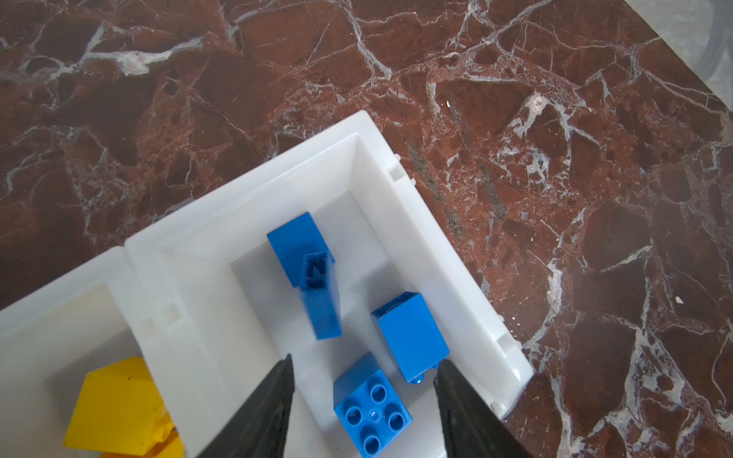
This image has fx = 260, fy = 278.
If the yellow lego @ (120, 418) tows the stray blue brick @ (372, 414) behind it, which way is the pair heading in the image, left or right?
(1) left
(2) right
1
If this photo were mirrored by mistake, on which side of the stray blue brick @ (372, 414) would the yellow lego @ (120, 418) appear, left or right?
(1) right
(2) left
1
